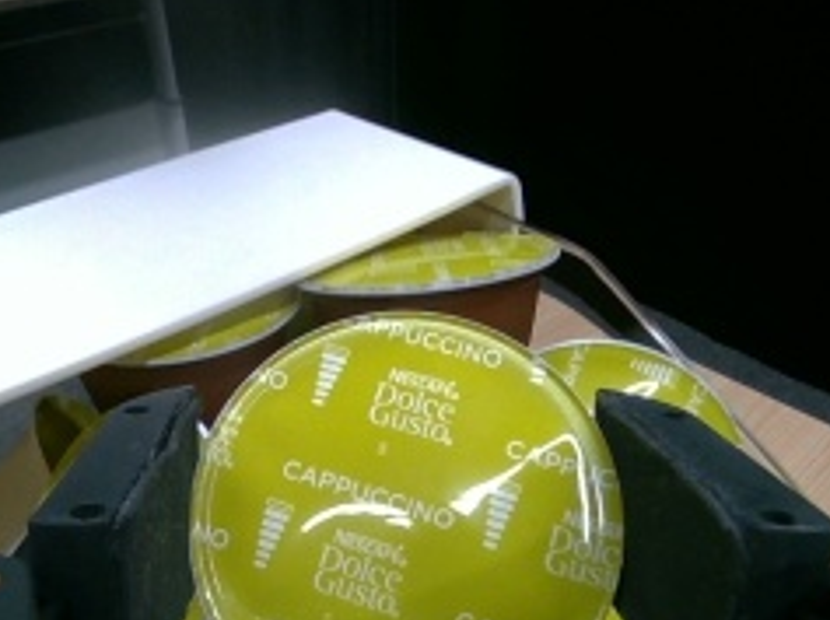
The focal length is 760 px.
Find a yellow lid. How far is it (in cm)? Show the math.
Location: (407, 509)
Edges: (194, 527), (621, 527)
Span in the image = 621 - 194 = 427 px
Real span ~ 5.0 cm
Distance = focal length * real span / span in the image = 760 * 5.0 / 427 = 8.9 cm
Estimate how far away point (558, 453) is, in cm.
8.7
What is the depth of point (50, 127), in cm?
162.6
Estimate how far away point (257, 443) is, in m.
0.091
